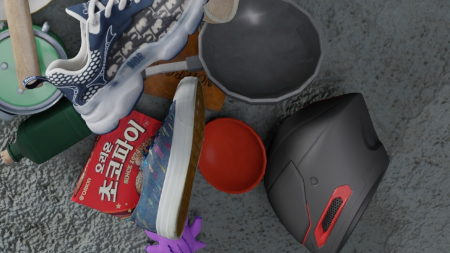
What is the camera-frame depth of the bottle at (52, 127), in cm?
82.8
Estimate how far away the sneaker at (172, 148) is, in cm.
82.6
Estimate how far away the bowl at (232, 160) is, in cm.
89.3
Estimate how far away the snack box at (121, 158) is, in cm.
85.1
